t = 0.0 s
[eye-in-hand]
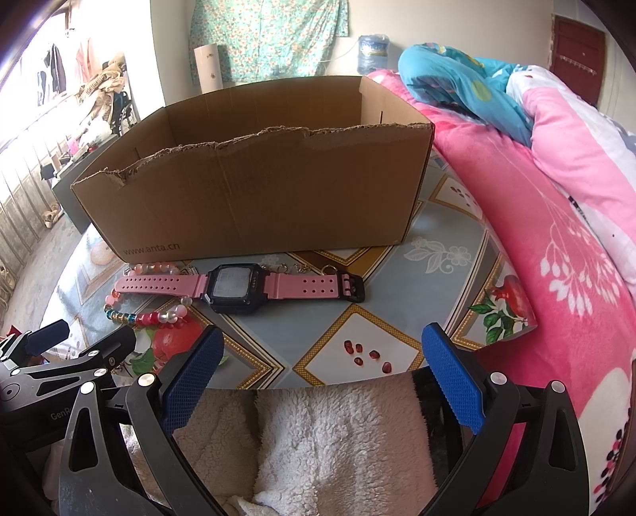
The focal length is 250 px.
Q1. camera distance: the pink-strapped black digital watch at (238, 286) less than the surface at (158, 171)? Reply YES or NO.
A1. NO.

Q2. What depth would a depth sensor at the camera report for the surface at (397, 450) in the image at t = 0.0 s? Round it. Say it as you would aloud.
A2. Five inches.

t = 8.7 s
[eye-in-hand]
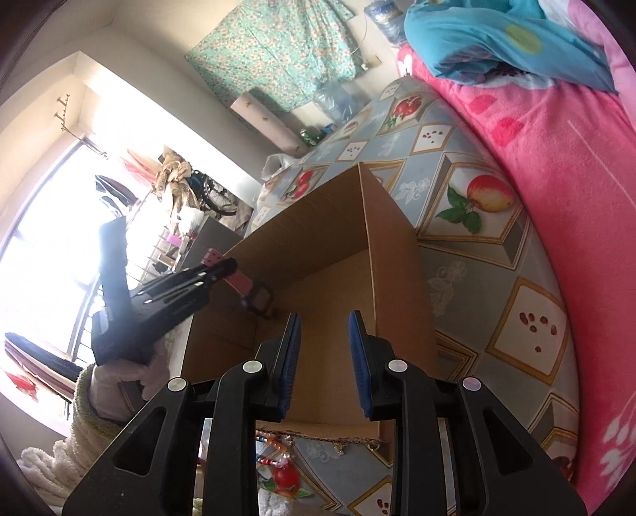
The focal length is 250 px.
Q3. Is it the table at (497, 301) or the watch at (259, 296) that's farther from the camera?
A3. The watch.

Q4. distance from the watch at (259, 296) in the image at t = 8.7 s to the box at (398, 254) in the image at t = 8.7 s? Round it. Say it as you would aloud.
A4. Eight inches.

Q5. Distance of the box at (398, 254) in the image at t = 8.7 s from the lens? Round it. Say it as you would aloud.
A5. Seven inches.

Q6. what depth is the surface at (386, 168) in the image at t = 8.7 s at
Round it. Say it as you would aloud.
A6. Fourteen inches.

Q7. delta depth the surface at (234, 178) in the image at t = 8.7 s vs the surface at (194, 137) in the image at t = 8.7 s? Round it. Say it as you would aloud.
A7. Thirteen inches.

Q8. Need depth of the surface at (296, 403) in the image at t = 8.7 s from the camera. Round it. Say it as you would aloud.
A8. Ten inches.

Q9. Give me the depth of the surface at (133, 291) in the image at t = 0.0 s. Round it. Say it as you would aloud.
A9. Seven inches.

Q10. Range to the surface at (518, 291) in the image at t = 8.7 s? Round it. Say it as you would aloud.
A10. Six inches.

